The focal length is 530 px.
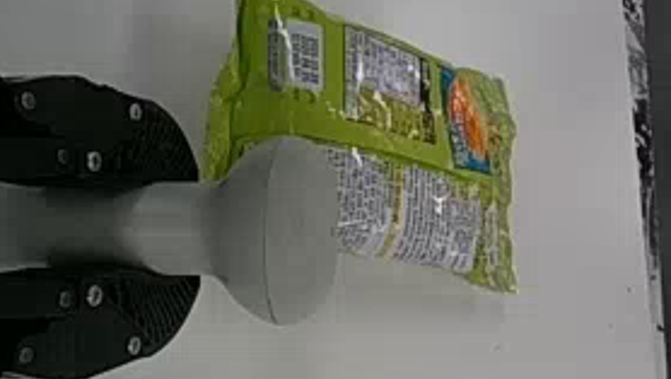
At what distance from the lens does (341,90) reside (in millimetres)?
289

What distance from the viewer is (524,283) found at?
414mm

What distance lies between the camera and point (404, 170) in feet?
0.990

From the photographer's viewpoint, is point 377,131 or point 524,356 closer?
point 377,131

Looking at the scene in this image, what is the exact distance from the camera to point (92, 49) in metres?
0.290

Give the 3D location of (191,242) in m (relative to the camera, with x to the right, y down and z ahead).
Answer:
(-0.050, 0.019, 0.185)

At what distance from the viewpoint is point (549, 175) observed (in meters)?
0.457

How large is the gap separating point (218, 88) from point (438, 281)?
200mm

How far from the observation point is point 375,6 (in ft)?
1.311

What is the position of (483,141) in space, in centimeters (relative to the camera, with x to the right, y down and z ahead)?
(10.2, -3.3, 35.6)

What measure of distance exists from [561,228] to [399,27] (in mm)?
222

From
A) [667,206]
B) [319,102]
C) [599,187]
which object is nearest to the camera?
[319,102]

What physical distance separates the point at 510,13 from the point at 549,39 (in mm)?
52

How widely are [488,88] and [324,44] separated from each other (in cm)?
16.0

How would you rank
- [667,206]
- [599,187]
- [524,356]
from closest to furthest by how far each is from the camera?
[524,356] < [599,187] < [667,206]

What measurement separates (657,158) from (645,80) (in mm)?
316

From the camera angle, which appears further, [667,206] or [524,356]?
[667,206]

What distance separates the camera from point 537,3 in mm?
499

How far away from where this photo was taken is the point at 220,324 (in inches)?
11.43

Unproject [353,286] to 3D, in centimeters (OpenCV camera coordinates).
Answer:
(1.2, 6.3, 33.6)

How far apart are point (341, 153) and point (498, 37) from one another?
255 millimetres

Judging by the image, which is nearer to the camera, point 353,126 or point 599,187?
point 353,126

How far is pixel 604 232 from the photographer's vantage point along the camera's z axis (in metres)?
0.480
